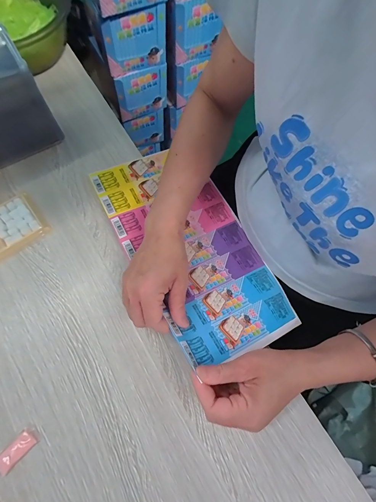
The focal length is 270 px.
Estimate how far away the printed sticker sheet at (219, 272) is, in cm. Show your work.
Edges: (140, 159), (250, 352)
Real size ≈ 31.5 cm
Size in pixels = √((250 − 140)² + (352 − 159)²) = 222 px
Depth = focal length × real size ÷ size in pixels = 270 × 31.5 ÷ 222 = 38.3 cm
